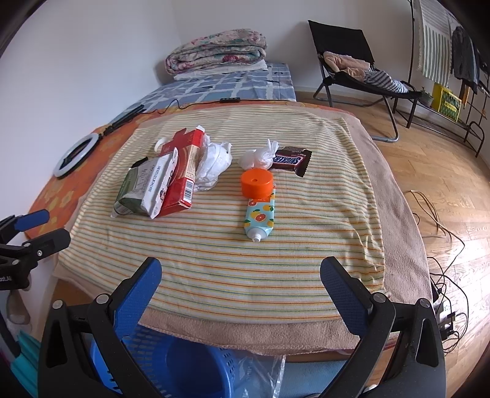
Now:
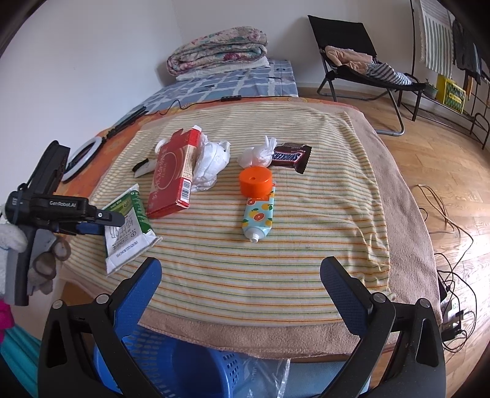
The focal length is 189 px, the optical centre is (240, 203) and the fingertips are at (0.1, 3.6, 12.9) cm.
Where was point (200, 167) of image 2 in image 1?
[203, 168]
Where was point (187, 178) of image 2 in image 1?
[190, 179]
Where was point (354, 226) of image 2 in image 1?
[351, 228]
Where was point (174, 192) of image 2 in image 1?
[176, 192]
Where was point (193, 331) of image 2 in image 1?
[195, 329]
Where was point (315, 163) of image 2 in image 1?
[314, 166]
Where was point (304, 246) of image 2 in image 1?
[304, 247]
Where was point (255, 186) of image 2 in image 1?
[257, 187]
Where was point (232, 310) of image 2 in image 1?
[234, 308]
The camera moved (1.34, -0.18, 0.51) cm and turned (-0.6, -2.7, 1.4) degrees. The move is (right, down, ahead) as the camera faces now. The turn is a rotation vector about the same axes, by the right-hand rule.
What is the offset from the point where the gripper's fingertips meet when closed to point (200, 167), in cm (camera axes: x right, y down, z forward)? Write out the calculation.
Same point in image 1: (203, 168)
Lens distortion: small
Without the rotation = (203, 168) rotated by (0.6, 2.7, -1.4) degrees = (211, 167)
Parallax in x = 211 − 200 = 11 px
Pixels from centre = 211 − 240 = -29 px
Depth = (focal length × move right − pixels from centre × move ahead) / parallax = (189 × 1.34 − (-29) × 0.51) / 11 = (253.26 − (-14.79)) / 11 = 268.05 / 11 = 24.4 cm
Right of the camera ≈ -5.4 cm
Down from the camera ≈ -4.7 cm
From the fingertips = (right, down, depth) − fingertips = (-5.4, -4.7, 24.4) − (0.1, 3.6, 12.9) = (-5.5, -8.3, 11.5) cm
Between the fingers? no
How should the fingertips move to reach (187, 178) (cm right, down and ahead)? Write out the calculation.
Same point in image 1: (190, 179)
Lens distortion: small
Without the rotation = (190, 179) rotated by (0.6, 2.7, -1.4) degrees = (199, 178)
Parallax in x = 199 − 187 = 12 px
Pixels from centre = 199 − 240 = -41 px
Depth = (focal length × move right − pixels from centre × move ahead) / parallax = (189 × 1.34 − (-41) × 0.51) / 12 = (253.26 − (-20.91)) / 12 = 274.17 / 12 = 22.8 cm
Right of the camera ≈ -6.6 cm
Down from the camera ≈ -3.1 cm
From the fingertips = (right, down, depth) − fingertips = (-6.6, -3.1, 22.8) − (0.1, 3.6, 12.9) = (-6.7, -6.7, 9.9) cm
Between the fingers? no
